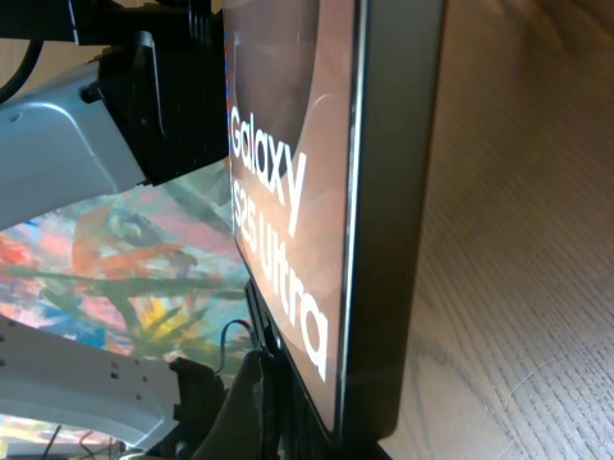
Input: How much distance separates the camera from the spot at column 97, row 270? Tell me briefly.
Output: Maybe 1.013 m.
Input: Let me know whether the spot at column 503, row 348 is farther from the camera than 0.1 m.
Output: Yes
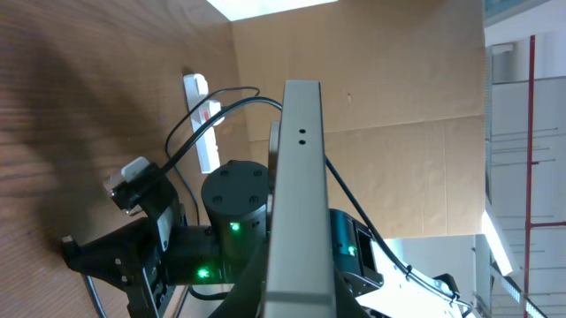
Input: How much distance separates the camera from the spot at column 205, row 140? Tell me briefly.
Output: Maybe 0.602 m.
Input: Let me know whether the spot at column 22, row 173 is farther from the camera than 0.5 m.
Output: No
